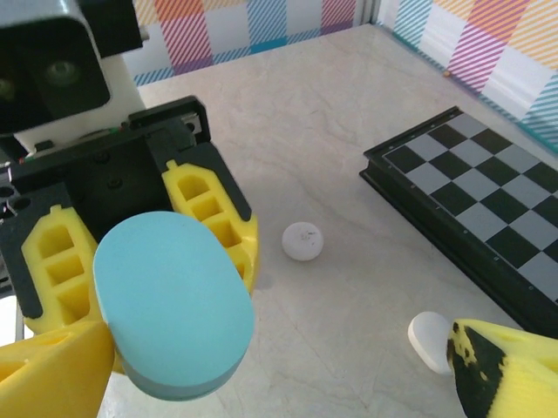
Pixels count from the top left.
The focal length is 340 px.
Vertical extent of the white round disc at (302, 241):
21 mm
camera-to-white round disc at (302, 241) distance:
401 mm
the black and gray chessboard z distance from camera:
400 mm
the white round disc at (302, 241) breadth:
47 mm
